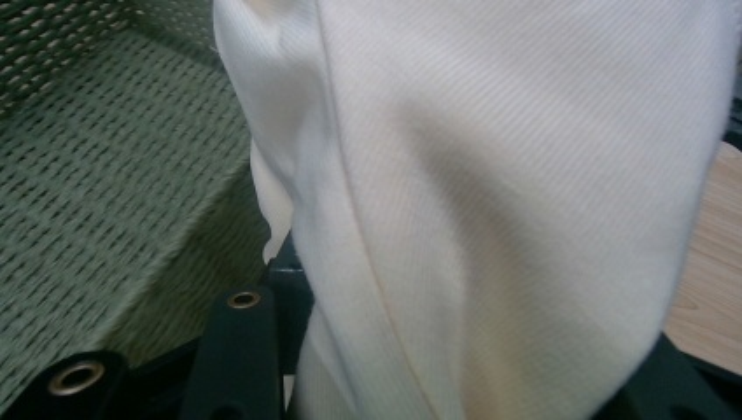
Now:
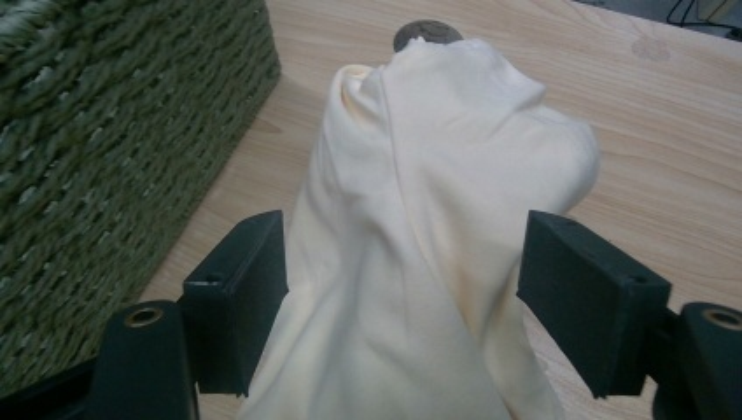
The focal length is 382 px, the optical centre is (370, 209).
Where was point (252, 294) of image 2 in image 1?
on the gripper
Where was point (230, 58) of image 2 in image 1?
hidden
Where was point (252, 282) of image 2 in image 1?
on the gripper
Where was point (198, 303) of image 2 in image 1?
on the gripper
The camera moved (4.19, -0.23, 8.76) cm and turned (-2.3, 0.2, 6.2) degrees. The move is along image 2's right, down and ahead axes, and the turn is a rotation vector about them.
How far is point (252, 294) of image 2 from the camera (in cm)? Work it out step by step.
Same point in image 1: it moves with the camera, so can't triangulate
Depth by eye: about 7.7 cm
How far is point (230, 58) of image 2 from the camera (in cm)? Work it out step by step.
Same point in image 1: hidden, so can't triangulate
Depth by eye: about 18.7 cm
